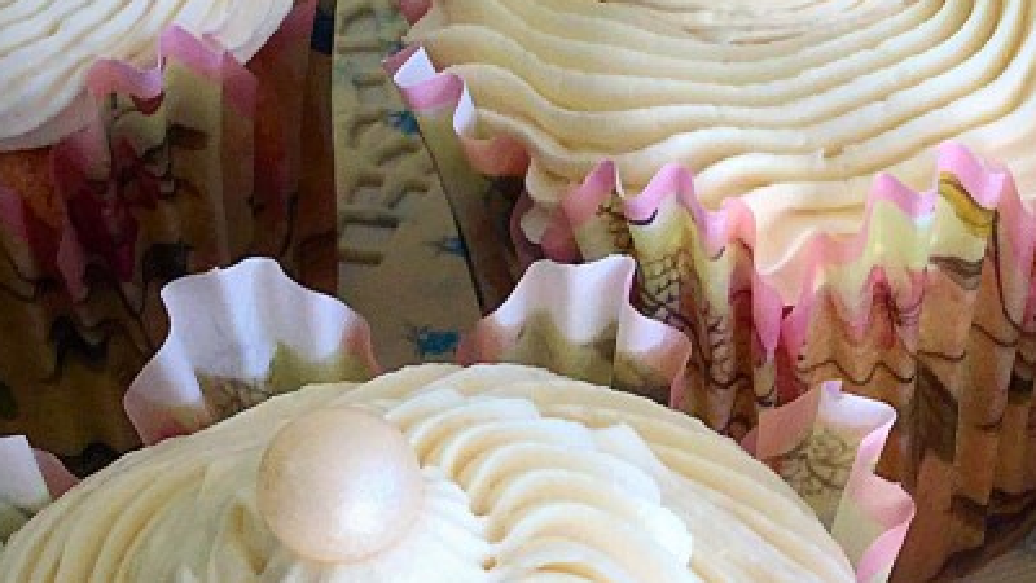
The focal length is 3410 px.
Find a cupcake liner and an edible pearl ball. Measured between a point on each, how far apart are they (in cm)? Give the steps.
Cupcake liner: pixel (871, 294), depth ≈ 28.7 cm
Edible pearl ball: pixel (340, 485), depth ≈ 23.7 cm
Difference in the image plane ≈ 3.9 cm
Depth difference = 28.7 − 23.7 = 5.0 cm
Total distance = √(difference in the image plane² + depth difference²) = √(3.9² + 5.0²) = 6.3 cm
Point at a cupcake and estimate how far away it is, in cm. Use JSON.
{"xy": [832, 104], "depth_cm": 28.7}
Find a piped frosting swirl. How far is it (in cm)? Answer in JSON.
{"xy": [806, 3], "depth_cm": 29.4}
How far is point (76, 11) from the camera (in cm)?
29.6
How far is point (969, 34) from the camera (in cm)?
29.4
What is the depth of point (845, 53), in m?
0.291
